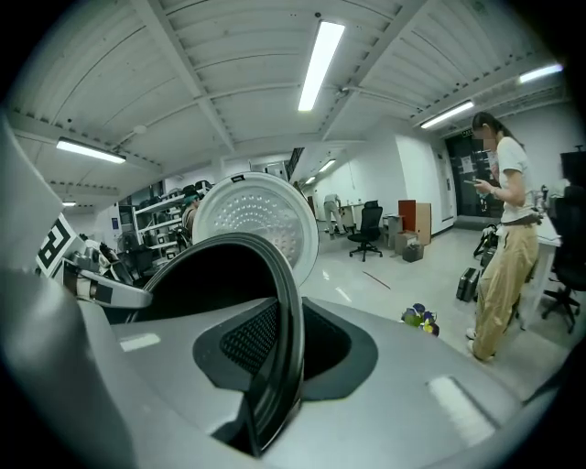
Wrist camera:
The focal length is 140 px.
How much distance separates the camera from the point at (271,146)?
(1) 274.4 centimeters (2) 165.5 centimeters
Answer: 1
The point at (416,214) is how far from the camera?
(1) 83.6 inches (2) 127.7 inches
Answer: 1
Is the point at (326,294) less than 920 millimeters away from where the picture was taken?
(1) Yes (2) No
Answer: 2
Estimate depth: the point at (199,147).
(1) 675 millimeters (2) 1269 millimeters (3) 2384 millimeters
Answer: 3
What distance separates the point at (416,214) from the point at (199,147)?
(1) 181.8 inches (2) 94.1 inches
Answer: 1
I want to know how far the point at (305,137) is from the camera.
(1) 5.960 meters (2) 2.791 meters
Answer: 2
